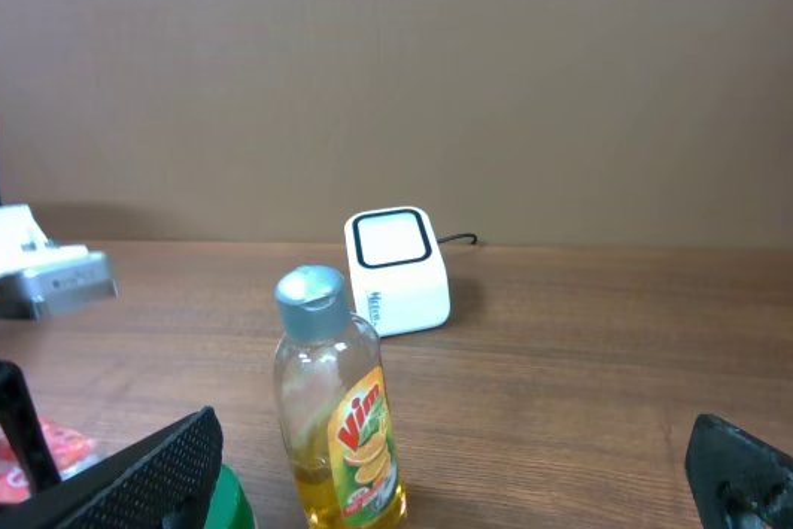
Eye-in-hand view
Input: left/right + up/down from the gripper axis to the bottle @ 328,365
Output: left: 0.060 m, down: 0.069 m
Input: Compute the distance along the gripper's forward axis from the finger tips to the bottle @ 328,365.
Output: 0.115 m
